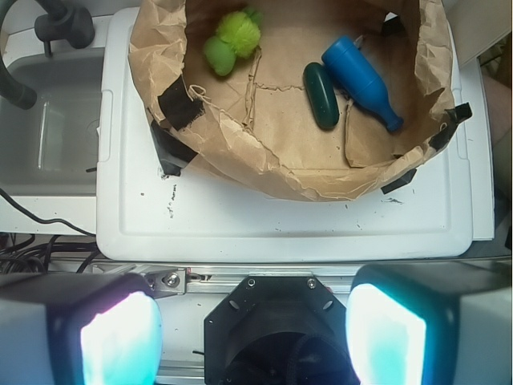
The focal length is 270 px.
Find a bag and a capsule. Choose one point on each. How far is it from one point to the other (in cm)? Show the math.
Bag: pixel (265, 169), depth: about 16.4 cm
Capsule: pixel (321, 96), depth: about 27.3 cm
Offset across the image: about 11.1 cm
Depth offset = 27.3 - 16.4 = 10.9 cm
Distance = sqrt(offset across the image^2 + depth offset^2) = sqrt(11.1^2 + 10.9^2) = 15.6 cm
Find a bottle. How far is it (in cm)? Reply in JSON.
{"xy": [361, 80], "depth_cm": 25.9}
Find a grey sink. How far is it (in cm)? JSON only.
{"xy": [49, 128], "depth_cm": 37.8}
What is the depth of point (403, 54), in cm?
27.0
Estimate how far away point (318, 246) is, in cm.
27.8
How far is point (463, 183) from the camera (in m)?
0.28
